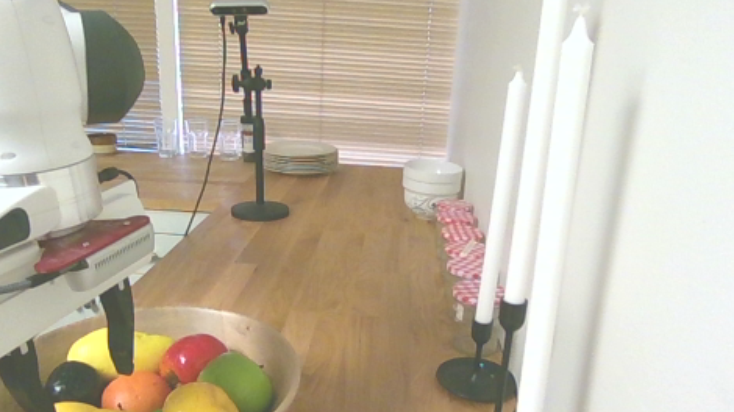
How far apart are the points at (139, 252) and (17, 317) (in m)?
0.130
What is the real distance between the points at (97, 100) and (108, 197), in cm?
8.5
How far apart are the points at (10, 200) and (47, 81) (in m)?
0.085
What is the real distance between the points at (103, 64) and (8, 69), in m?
0.123
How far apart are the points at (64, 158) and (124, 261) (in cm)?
13.0
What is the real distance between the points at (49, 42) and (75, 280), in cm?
18.6
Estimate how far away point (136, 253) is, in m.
0.556
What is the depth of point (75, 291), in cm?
49.6
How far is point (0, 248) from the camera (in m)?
0.420
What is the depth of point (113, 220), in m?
0.528
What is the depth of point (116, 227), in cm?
53.3
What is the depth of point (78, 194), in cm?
45.4
